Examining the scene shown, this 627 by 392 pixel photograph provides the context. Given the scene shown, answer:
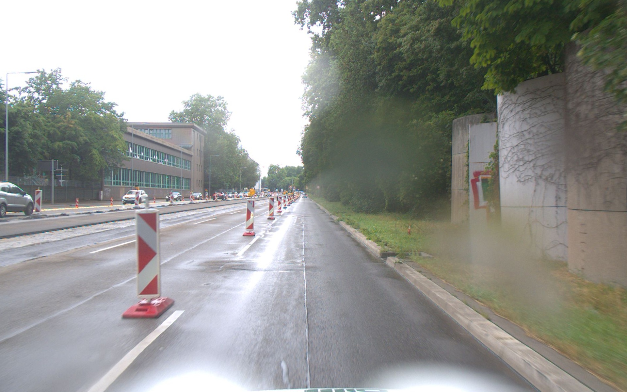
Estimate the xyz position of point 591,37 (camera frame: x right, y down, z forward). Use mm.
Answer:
(3215, -1749, 6208)

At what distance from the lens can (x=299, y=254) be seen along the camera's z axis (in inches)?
516

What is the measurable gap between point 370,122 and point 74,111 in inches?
1508

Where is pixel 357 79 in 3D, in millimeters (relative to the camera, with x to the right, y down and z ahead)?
(2522, -6913, 33918)

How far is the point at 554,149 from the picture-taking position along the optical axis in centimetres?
1257

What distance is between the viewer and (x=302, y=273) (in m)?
10.0

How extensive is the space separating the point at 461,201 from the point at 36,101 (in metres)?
52.7

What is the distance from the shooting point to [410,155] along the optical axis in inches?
979

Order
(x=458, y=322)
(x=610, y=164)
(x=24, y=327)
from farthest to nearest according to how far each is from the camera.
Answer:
(x=610, y=164), (x=458, y=322), (x=24, y=327)

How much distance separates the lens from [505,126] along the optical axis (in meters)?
14.3

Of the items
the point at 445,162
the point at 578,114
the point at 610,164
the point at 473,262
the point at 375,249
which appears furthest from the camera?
the point at 445,162

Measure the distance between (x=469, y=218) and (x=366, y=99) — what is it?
49.0 feet

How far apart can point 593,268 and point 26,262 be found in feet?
35.5

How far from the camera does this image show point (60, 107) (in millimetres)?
56913

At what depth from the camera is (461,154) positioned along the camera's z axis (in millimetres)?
22928

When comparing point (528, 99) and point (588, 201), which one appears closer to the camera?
point (588, 201)

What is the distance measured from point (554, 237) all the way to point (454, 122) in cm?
1185

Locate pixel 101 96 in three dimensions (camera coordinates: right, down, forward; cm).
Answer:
(-2678, -1136, 6495)

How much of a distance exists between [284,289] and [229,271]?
2263 mm

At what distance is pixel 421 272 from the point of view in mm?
9589

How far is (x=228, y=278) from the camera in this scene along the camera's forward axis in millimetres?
9447

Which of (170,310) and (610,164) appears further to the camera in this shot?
(610,164)

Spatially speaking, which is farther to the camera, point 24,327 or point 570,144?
point 570,144
